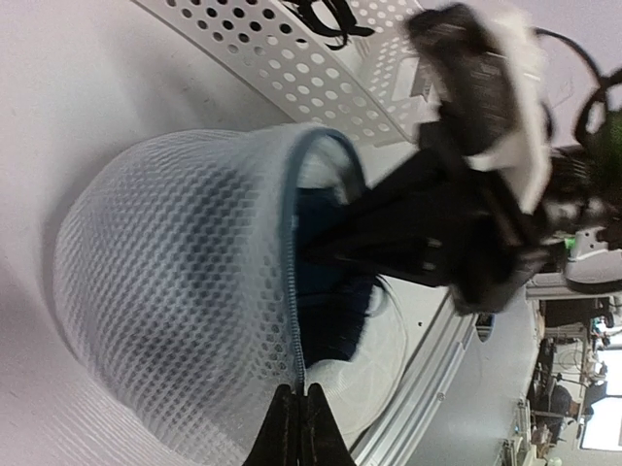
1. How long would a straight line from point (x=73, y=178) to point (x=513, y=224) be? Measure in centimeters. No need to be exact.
About 24 centimeters
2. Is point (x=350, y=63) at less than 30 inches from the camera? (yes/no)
Yes
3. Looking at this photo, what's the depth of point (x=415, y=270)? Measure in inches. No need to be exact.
About 7 inches
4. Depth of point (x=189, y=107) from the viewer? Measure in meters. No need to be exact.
About 0.21 meters
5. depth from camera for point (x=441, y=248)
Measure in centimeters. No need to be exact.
About 16 centimeters
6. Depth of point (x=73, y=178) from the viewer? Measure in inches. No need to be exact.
About 6 inches
